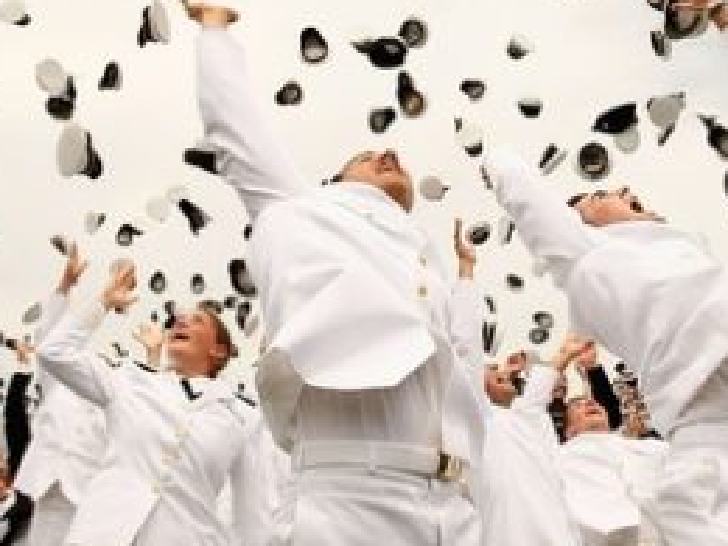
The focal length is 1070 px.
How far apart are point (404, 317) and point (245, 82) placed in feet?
3.94

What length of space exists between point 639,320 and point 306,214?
148 centimetres

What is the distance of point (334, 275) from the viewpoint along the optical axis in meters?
3.55

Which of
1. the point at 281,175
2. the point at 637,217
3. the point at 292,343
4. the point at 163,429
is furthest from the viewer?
the point at 163,429

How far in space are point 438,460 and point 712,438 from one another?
124 centimetres

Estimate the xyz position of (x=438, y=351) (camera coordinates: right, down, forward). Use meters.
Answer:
(0.25, 0.26, 3.62)

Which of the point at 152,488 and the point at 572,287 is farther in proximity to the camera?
the point at 152,488

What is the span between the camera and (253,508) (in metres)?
6.03

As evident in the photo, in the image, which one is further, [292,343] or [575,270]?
[575,270]

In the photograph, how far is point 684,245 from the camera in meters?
4.52

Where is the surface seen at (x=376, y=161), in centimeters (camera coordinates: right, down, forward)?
(5, -45, 432)

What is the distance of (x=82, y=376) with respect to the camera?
19.6 feet

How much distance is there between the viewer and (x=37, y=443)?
8901 mm

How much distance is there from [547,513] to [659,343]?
2.24 m

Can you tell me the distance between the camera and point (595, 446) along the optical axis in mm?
7790

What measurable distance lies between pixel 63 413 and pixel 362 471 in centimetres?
577

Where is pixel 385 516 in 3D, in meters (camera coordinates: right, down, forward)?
(0.07, 0.71, 3.21)

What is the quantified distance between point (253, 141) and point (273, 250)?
1.72 feet

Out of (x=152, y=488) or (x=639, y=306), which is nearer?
(x=639, y=306)

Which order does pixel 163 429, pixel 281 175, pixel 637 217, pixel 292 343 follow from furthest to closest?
pixel 163 429
pixel 637 217
pixel 281 175
pixel 292 343

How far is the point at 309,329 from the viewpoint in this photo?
3399 mm

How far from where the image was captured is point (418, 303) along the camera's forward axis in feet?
11.9

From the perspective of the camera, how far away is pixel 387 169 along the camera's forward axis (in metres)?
4.30
